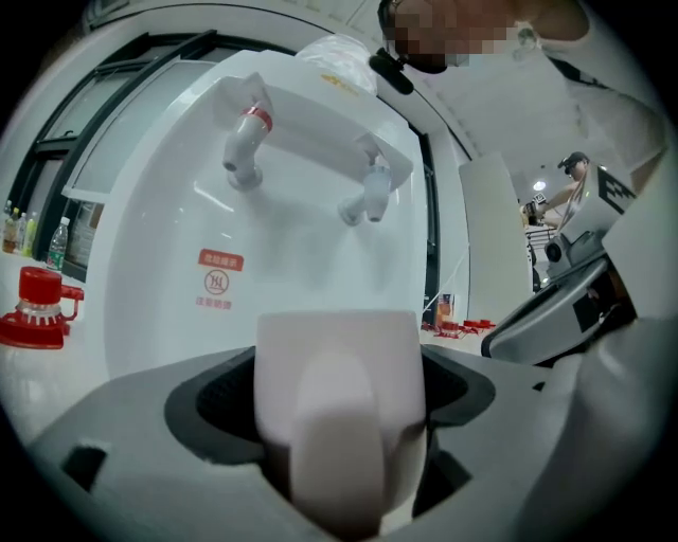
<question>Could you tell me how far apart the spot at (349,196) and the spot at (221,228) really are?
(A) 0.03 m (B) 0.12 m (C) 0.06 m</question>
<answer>B</answer>
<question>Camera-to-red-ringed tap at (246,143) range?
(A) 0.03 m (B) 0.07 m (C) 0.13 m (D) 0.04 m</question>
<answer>B</answer>
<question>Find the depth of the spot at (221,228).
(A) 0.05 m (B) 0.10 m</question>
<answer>B</answer>
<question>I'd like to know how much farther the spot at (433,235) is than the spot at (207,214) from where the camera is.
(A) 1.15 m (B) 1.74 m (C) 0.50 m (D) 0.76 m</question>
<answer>A</answer>
